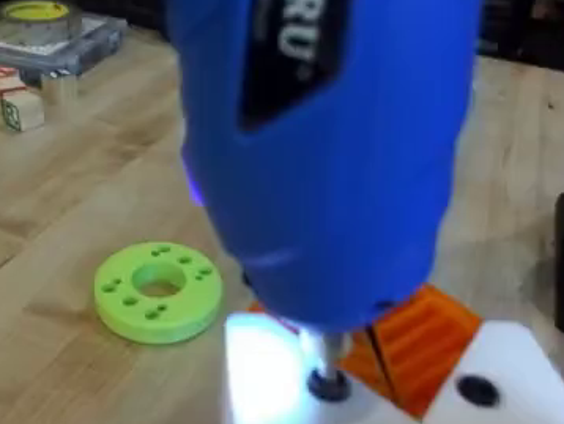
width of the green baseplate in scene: 85 millimeters
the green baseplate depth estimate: 411 millimeters
